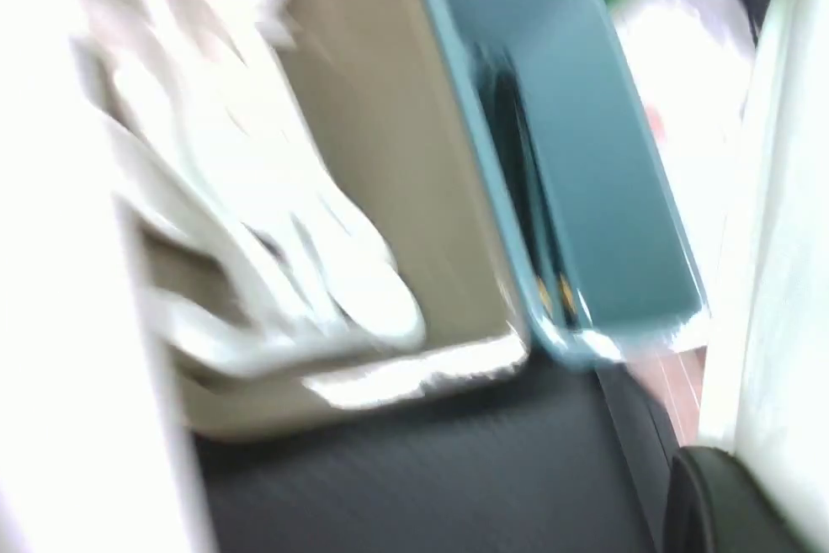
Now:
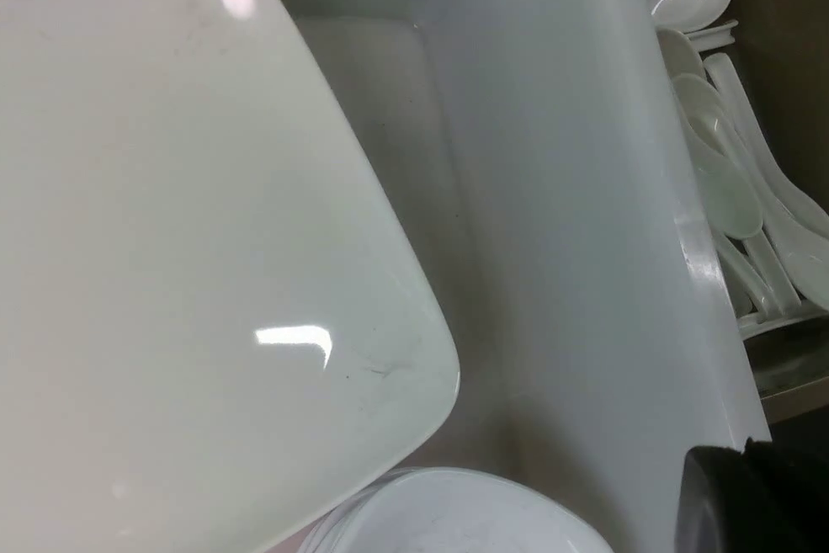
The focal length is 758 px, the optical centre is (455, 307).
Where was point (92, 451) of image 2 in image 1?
out of view
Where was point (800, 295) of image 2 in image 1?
[344, 312]
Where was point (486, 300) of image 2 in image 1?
out of view
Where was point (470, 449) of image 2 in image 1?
out of view
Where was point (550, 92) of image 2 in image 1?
out of view
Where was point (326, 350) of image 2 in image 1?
out of view
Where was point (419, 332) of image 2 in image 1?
out of view
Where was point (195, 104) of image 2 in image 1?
out of view
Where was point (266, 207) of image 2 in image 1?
out of view
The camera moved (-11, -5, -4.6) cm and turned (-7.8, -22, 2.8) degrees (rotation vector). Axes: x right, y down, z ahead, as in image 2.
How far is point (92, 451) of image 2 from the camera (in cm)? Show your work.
Match in image 1: out of view, so can't triangulate
Estimated depth ≈ 29.4 cm
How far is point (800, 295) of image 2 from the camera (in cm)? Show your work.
Match in image 1: (344, 312)
Lens distortion: small
With the camera's turn undone = (344, 312) rotated by (7.8, 22, -2.8) degrees = (638, 204)
Parallax in x = 638 − 800 = -162 px
Pixels from centre = 638 − 455 = 183 px
Depth = (focal length × move right − pixels from centre × move ahead) ÷ parallax = (758 × (-11) − 183 × (-4.6)) ÷ (-162) = (-8338 − (-841.8)) ÷ (-162) = -7496.2 ÷ (-162) = 46.3 cm
